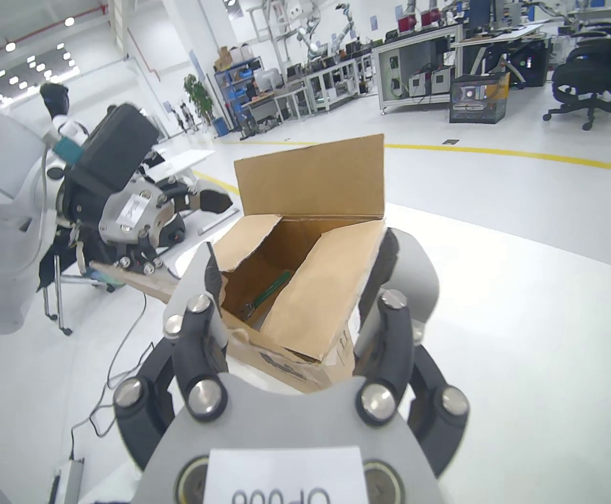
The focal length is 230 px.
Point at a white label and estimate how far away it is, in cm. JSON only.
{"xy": [317, 475], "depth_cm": 4.5}
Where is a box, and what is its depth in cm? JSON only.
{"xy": [478, 99], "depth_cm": 207.6}
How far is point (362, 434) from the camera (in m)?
0.05
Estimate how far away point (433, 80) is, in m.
2.62
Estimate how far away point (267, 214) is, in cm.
46.4
